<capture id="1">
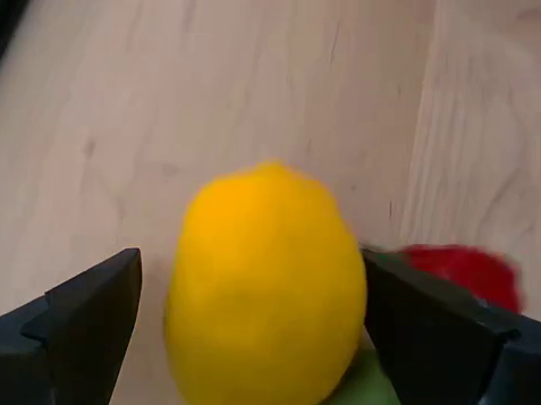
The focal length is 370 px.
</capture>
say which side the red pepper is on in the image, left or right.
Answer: right
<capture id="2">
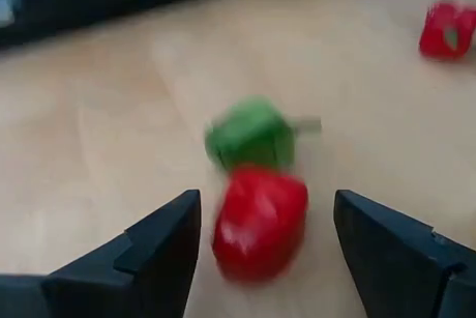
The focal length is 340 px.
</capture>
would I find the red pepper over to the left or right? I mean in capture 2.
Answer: right
